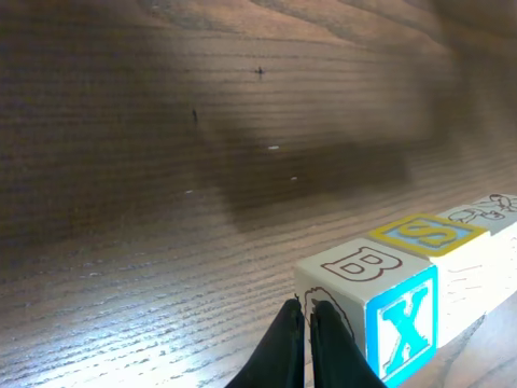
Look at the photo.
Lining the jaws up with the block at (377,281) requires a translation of two centimetres to the right and one centimetre up.
